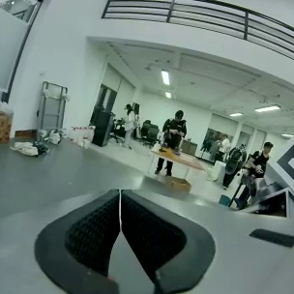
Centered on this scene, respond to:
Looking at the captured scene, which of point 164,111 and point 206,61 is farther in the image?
point 164,111

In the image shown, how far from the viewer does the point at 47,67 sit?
1.913 m

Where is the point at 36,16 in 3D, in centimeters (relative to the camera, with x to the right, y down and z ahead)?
(-171.6, -207.7, 134.8)

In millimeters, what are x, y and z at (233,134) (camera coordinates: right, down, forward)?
(4082, -458, 6656)

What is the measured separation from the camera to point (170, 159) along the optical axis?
103.56 inches

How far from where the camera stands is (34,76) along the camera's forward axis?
175.5 centimetres

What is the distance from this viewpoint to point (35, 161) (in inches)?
62.67

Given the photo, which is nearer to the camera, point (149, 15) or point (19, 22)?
point (19, 22)

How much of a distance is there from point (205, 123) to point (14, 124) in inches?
269.23

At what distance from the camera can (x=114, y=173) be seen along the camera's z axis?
2.327 meters

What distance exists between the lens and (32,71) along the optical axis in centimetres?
168.2

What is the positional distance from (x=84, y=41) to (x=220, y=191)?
5181mm

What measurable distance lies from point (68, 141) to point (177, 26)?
314.9 centimetres

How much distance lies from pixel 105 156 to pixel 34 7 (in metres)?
3.124

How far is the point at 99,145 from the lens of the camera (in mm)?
4293

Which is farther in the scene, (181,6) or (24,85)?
(181,6)

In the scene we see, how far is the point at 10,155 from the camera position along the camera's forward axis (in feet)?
4.587
